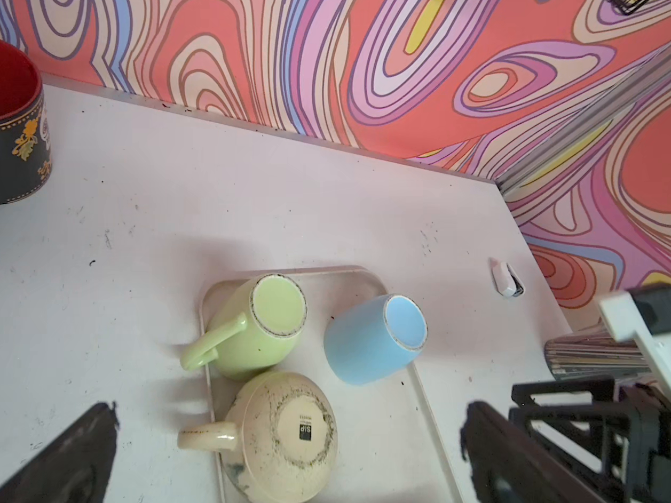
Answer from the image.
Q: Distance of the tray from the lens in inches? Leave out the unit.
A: 15.1
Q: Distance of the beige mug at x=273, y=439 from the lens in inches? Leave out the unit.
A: 10.9
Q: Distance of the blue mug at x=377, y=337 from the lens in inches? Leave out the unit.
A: 14.5
